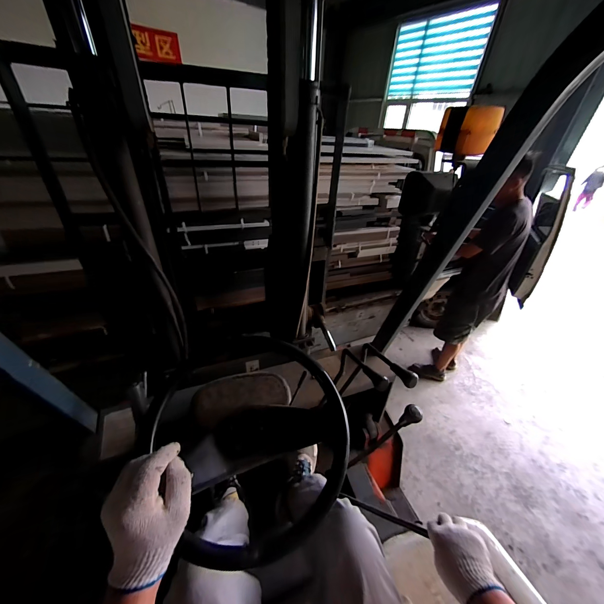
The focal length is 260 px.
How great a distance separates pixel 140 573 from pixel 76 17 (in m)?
1.05

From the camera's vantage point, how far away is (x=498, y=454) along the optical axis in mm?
1745

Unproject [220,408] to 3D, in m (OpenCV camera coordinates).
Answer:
(-0.213, 0.277, 0.679)

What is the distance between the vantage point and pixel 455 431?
1875 millimetres

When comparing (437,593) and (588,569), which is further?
(588,569)

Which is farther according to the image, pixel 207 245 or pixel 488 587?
pixel 207 245

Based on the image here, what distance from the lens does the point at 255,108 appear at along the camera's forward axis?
4.693ft

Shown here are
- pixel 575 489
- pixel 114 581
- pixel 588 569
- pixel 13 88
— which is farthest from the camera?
pixel 575 489

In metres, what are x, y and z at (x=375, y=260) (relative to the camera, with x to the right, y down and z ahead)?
(0.556, -0.319, 1.980)

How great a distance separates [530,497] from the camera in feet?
5.00

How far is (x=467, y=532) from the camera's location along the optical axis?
50.0cm

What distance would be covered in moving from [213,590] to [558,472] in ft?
7.26

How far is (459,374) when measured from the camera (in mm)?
2310

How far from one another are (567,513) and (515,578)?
4.453 ft

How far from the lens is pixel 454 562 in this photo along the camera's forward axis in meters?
0.46

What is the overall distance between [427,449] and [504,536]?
50.6 centimetres

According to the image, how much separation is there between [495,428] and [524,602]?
1.55 metres

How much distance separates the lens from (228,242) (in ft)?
5.12

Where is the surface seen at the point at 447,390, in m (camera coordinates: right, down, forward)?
(1.215, 0.743, 2.174)

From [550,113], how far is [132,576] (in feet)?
2.91

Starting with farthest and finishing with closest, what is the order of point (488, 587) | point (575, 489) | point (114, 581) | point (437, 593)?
point (575, 489) > point (437, 593) > point (488, 587) > point (114, 581)

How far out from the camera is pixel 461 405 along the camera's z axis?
206.1 centimetres

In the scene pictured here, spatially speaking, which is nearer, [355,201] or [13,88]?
[13,88]
